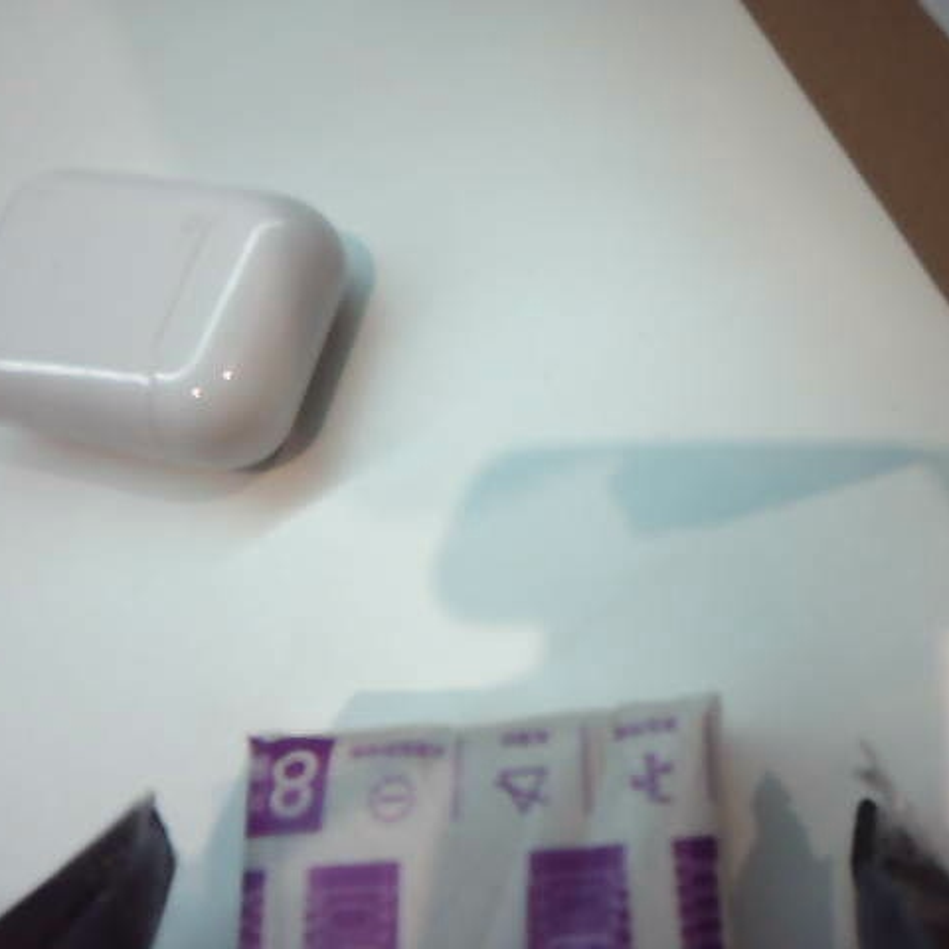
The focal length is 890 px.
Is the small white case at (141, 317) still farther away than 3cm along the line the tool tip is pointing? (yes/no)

yes

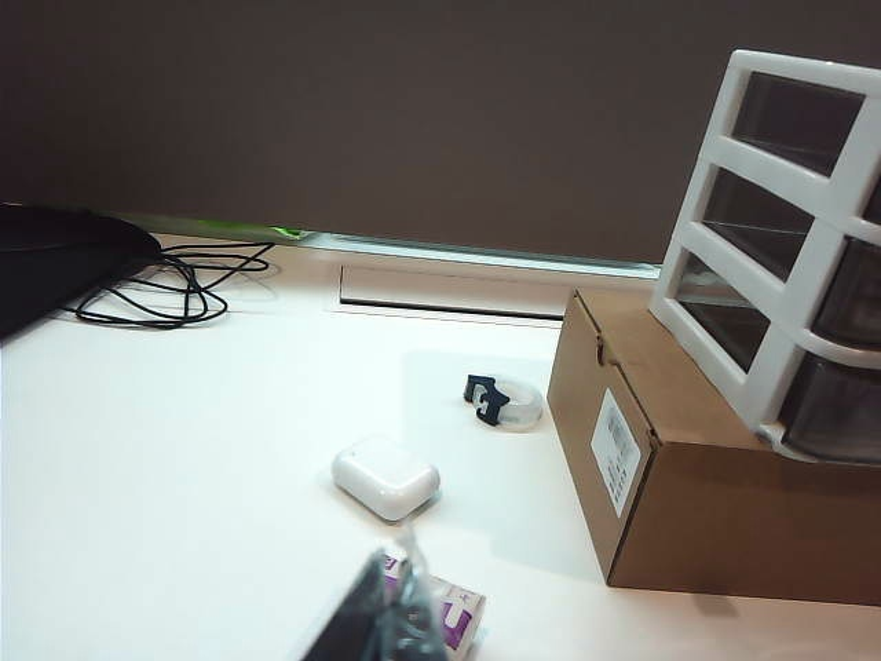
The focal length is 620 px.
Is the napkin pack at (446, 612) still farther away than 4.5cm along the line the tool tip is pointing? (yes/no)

yes

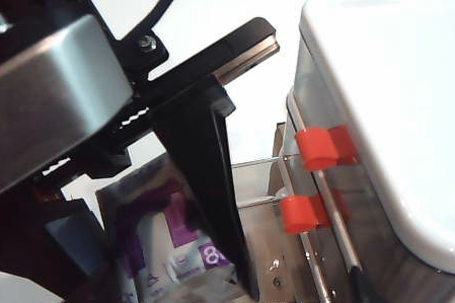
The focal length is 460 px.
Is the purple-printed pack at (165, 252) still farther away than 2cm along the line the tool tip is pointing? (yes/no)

yes

